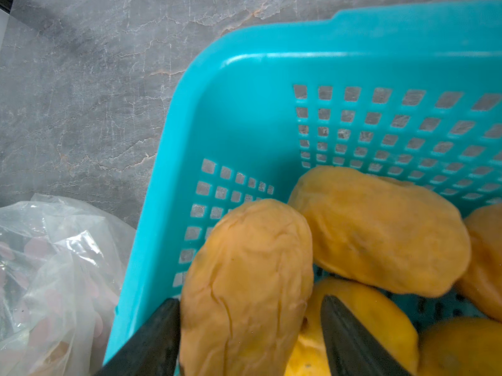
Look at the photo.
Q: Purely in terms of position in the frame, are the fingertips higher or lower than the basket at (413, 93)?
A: lower
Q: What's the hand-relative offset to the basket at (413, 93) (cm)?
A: 6.0 cm to the right; 8.2 cm up; 2.4 cm forward
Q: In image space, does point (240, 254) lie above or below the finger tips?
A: above
